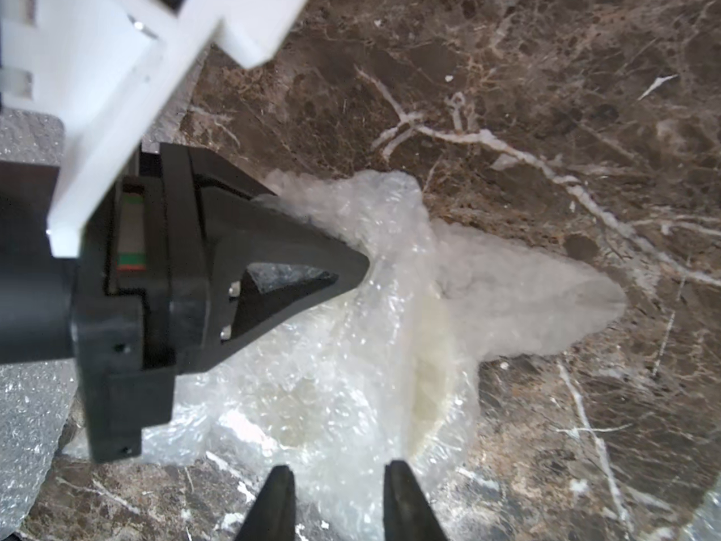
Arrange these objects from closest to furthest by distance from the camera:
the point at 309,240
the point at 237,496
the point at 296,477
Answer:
the point at 309,240 < the point at 296,477 < the point at 237,496

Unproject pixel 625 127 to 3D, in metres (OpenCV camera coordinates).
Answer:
(0.136, -0.069, 0.204)

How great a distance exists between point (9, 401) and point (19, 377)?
0.02 metres

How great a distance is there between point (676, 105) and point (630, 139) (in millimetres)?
24

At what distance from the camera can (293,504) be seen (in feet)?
0.29

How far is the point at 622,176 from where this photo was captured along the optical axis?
205 mm

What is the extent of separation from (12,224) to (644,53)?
27.4cm

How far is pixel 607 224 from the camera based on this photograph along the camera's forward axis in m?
0.21

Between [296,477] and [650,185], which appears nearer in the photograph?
[296,477]

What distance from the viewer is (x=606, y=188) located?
0.21 meters

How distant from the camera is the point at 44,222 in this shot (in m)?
0.10

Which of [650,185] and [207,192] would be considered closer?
[207,192]

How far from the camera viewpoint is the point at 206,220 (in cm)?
10.6

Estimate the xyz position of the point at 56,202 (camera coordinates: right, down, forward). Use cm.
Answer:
(-7.0, -1.5, 8.3)

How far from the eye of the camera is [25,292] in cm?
9.2

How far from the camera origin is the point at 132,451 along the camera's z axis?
10.8cm

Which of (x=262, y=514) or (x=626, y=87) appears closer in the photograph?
(x=262, y=514)

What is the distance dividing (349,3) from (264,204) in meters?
0.16

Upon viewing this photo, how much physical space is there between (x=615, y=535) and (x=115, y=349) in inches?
9.93

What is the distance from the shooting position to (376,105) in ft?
0.76

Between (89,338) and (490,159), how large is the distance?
20.4 cm

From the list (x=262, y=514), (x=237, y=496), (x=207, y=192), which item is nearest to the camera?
(x=262, y=514)

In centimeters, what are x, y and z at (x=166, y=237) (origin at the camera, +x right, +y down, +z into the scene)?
(-5.1, -0.8, 9.7)
